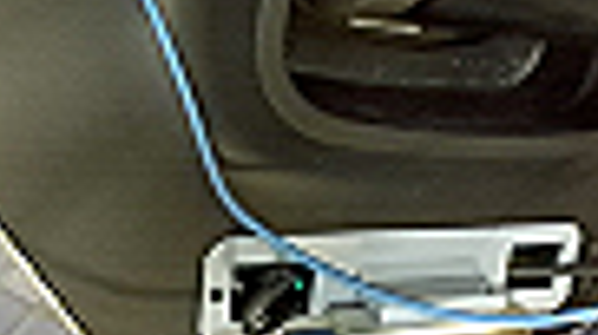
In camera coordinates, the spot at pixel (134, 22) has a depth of 21 cm.
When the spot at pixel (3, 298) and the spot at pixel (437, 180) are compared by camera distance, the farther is the spot at pixel (3, 298).
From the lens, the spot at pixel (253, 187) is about 24 cm away.
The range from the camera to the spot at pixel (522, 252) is 31 cm.
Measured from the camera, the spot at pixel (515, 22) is 21 cm away.
